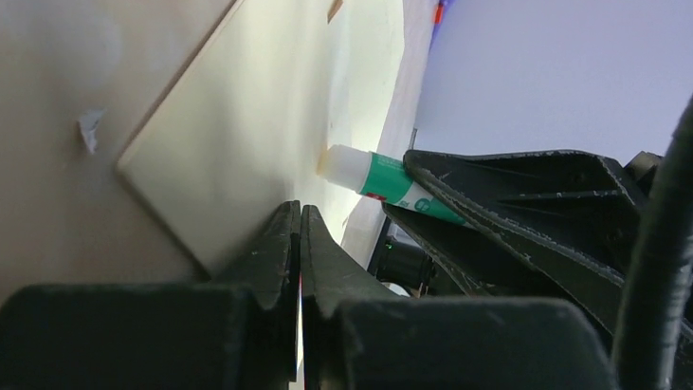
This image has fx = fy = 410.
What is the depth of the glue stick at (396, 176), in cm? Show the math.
Real size ~ 1.8 cm
Endpoints: (388, 202), (401, 163)
Apparent size = sqrt((401 - 388)**2 + (202 - 163)**2) = 41 px
Distance = focal length * real size / apparent size = 410 * 1.8 / 41 = 18.0 cm
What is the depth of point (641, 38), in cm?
60.8
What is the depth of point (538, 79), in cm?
69.4
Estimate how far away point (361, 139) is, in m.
0.230
